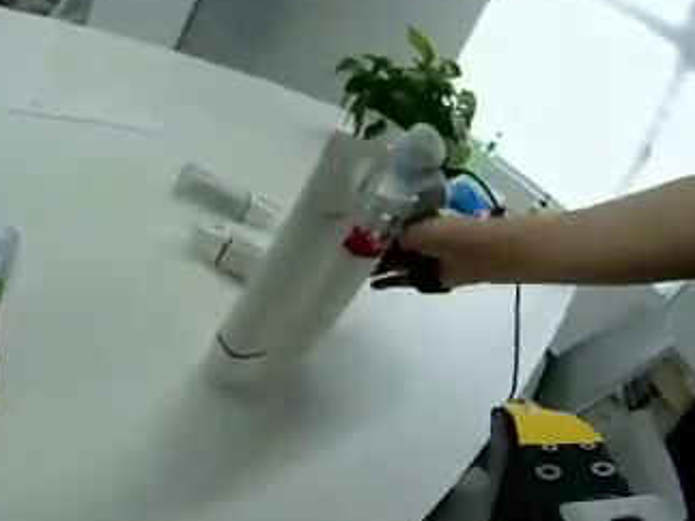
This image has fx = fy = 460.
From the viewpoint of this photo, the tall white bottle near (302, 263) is twenty-six centimetres away.
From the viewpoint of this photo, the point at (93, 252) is thirty-three centimetres away.
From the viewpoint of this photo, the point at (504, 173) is two hundred forty-three centimetres away.
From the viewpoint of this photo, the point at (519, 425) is eleven centimetres away.
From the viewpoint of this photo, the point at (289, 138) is ninety-seven centimetres away.
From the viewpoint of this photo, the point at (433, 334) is fifty-seven centimetres away.
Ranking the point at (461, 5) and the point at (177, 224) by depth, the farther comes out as the point at (461, 5).
